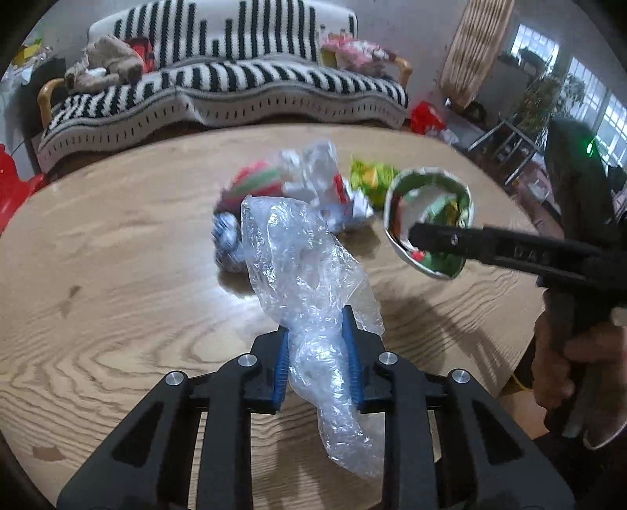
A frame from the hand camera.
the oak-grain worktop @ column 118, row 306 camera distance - 6.2 inches
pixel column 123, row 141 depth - 21.6 inches
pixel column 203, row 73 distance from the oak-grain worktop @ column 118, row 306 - 33.6 inches
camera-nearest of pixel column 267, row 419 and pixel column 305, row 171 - Pixel column 267, row 419
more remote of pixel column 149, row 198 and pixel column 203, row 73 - Pixel column 203, row 73
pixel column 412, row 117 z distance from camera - 76.7 inches
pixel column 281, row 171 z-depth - 8.4 inches
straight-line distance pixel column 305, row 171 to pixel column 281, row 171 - 1.0 inches
